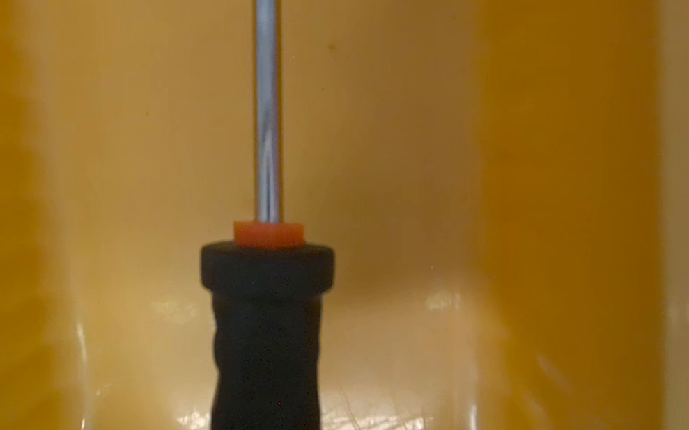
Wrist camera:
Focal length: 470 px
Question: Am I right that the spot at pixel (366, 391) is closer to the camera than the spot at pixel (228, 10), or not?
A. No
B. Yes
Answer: A

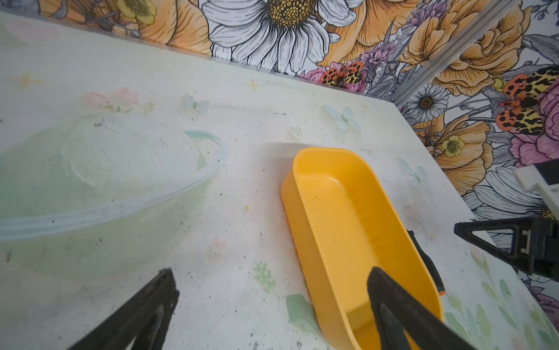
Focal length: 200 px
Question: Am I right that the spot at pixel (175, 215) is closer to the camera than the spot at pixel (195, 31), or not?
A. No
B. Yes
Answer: B

